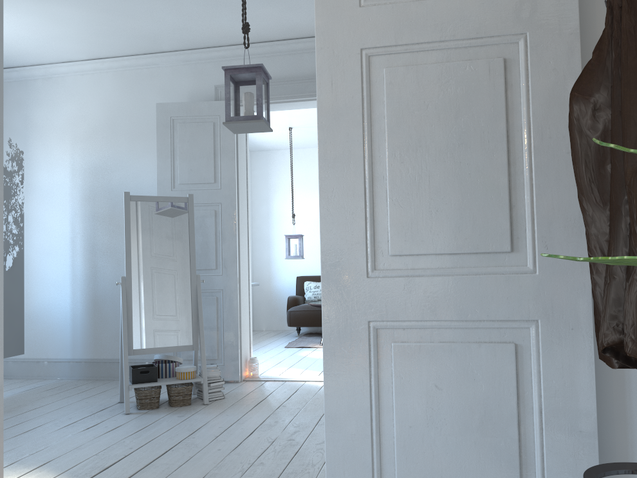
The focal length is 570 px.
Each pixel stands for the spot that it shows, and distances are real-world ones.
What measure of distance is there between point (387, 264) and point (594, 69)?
65 cm

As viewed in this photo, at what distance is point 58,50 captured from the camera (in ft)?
15.9

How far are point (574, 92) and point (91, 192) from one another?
15.5 feet

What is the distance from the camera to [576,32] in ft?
4.64

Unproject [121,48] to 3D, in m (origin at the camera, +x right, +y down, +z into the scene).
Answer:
(-1.66, -1.60, 4.83)

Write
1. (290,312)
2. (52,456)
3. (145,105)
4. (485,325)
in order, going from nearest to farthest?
(485,325) → (52,456) → (145,105) → (290,312)

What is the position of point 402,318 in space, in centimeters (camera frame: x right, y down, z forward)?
(22, 20, 146)

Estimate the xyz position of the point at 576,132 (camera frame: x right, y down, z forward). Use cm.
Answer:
(51, -21, 112)

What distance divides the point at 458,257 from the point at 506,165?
26cm

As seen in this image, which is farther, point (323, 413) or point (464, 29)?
point (323, 413)

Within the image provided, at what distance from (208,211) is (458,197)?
354 cm

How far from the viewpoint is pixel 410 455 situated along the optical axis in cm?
144

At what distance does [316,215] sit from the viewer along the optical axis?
28.8ft

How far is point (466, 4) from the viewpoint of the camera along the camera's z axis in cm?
147

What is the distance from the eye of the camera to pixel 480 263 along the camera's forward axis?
1.44 metres

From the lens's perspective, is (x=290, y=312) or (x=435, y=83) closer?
(x=435, y=83)

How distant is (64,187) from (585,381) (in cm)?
486

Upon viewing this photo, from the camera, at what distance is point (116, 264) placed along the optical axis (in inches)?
198

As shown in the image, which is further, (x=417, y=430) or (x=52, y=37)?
(x=52, y=37)

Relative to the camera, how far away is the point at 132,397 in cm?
423

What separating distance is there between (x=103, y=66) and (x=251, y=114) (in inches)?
104

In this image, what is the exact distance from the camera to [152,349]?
3934 millimetres

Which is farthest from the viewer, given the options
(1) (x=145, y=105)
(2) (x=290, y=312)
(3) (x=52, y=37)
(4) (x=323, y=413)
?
(2) (x=290, y=312)
